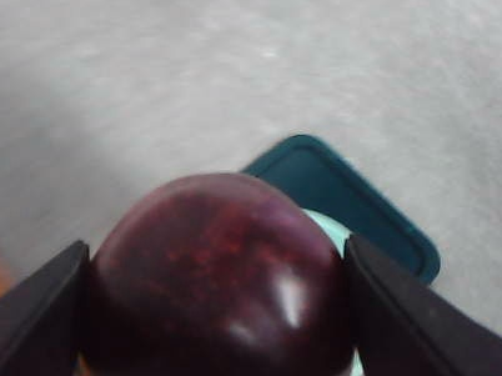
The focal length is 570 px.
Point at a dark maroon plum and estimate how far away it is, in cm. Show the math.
Position in the image: (219, 286)
Endpoints: (89, 295), (347, 295)
Size in pixels = 347 − 89 = 258 px
Actual size ≈ 4.9 cm
Depth = focal length × actual size / size in pixels = 570 × 4.9 / 258 = 10.8 cm
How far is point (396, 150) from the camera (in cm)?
51.5
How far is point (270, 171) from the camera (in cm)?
48.9
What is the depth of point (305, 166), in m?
0.494
